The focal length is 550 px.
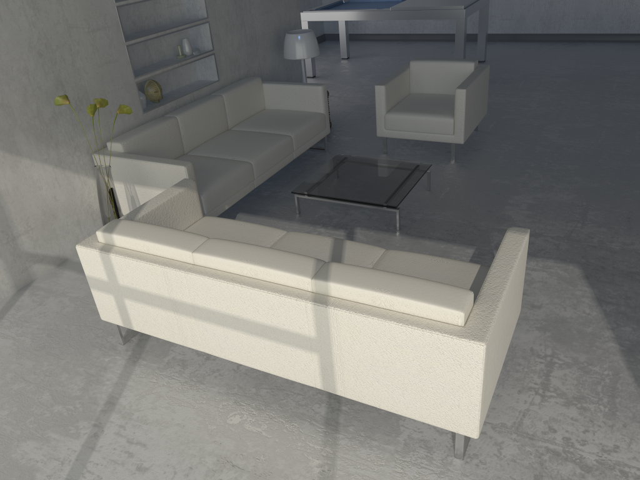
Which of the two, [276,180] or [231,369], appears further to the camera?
[276,180]

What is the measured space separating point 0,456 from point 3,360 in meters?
0.67

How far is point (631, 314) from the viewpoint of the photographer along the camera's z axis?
271cm

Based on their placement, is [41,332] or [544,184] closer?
[41,332]

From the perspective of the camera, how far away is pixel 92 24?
355 cm

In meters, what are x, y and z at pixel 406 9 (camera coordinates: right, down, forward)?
(1.00, -2.66, 6.38)

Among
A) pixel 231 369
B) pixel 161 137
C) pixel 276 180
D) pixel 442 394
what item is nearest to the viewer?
pixel 442 394

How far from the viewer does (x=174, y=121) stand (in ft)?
13.2

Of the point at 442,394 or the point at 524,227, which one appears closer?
the point at 442,394

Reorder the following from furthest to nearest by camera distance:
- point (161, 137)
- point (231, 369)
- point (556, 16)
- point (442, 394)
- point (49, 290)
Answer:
point (556, 16)
point (161, 137)
point (49, 290)
point (231, 369)
point (442, 394)

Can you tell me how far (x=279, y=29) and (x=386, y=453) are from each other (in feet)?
14.5

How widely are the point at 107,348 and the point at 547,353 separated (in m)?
2.14

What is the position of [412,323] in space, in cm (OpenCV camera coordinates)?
(31, 28, 187)

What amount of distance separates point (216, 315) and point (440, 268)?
1014 millimetres

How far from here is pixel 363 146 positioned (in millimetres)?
5004

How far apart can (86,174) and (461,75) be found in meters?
3.11

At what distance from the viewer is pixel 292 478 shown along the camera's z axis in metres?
2.07

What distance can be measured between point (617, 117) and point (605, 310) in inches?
120

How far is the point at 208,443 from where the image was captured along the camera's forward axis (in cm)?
225

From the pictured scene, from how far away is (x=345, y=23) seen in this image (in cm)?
795

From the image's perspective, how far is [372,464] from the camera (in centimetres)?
209

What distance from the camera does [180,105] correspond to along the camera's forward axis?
4.38 meters

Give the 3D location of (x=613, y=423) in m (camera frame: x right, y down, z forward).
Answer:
(1.14, 0.71, 2.16)
